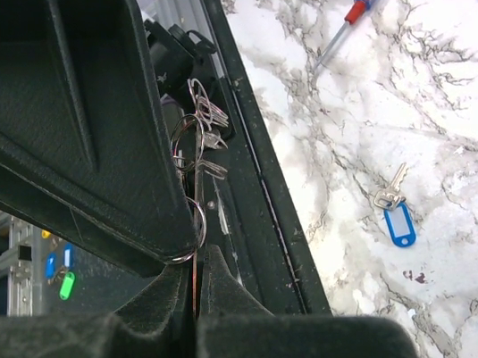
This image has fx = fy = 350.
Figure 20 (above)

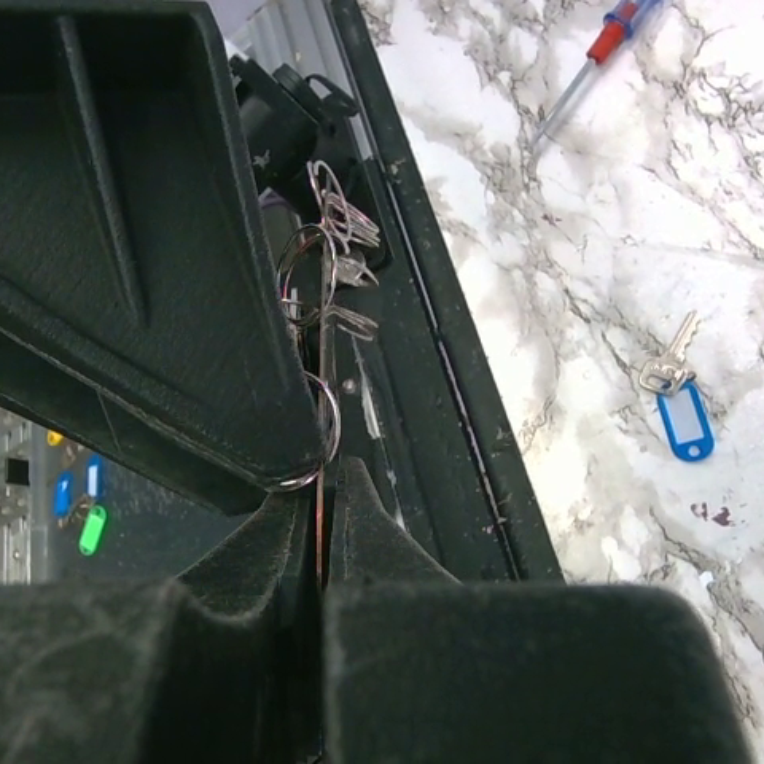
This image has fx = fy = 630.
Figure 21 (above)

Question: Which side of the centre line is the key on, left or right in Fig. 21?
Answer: Right.

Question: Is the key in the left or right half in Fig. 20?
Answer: Right.

